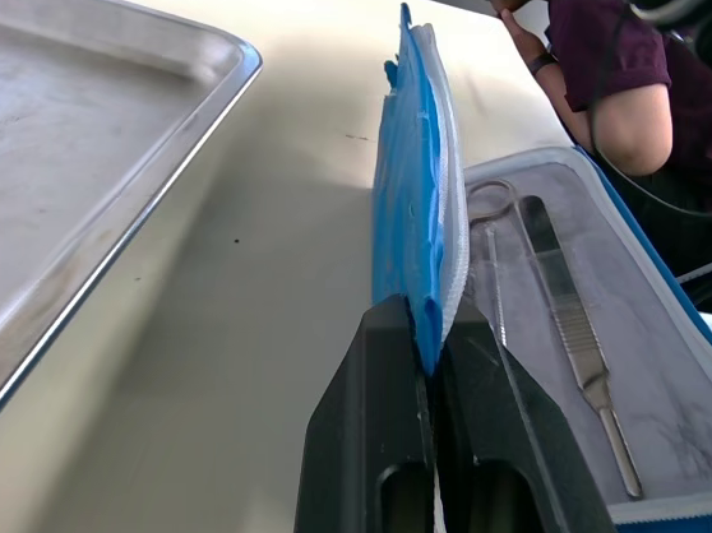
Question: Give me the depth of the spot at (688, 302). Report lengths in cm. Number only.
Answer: 14.2

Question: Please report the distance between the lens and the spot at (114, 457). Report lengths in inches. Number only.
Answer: 4.7

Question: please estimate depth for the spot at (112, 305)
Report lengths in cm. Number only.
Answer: 15.3

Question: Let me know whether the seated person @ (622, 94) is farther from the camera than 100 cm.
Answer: No

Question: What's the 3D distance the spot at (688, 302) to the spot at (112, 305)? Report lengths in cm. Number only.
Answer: 16.9

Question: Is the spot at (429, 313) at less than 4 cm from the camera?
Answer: No

